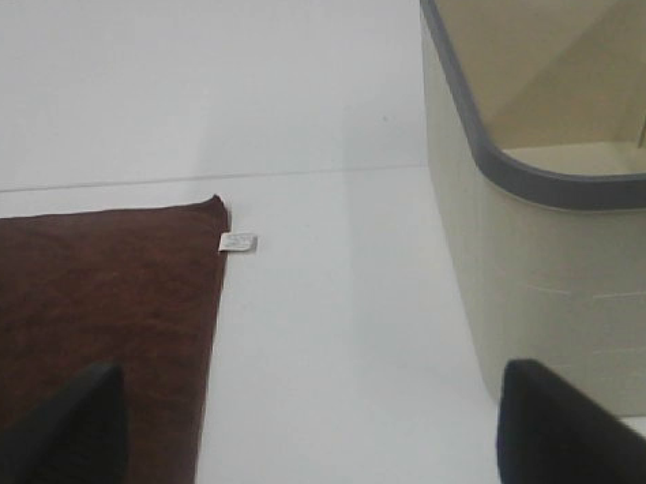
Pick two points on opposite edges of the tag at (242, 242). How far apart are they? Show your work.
Physical size ≈ 3.1 cm
Endpoints: (220, 242), (255, 242)
Size in the image = 255 − 220 = 35 px
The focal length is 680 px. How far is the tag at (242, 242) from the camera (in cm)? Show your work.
Depth = focal length × physical size / size in the image = 680 × 3.1 / 35 = 60.2 cm
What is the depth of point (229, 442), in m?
0.45
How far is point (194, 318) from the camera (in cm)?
52.6
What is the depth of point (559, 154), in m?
0.64
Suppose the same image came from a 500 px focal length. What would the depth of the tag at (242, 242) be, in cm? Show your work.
Depth = focal length × physical size / size in the image = 500 × 3.1 / 35 = 44.3 cm
